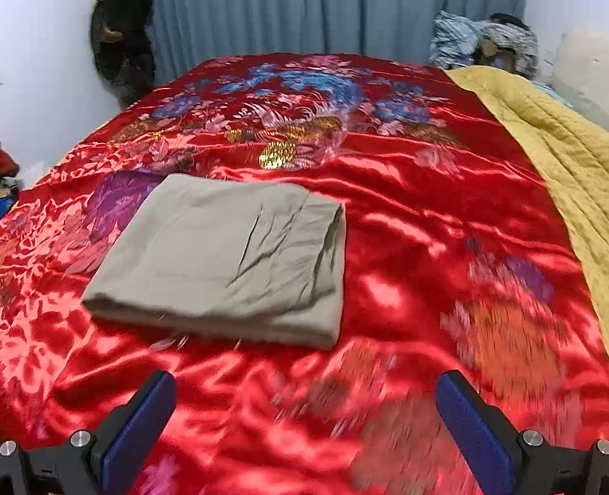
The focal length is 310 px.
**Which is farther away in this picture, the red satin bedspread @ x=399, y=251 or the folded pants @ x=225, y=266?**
the red satin bedspread

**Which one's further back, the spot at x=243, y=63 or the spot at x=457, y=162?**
the spot at x=243, y=63

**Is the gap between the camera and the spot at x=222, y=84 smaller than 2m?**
yes

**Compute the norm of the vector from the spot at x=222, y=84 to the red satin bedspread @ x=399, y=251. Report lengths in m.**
0.936m

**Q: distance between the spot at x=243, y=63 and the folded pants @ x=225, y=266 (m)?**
1.302m

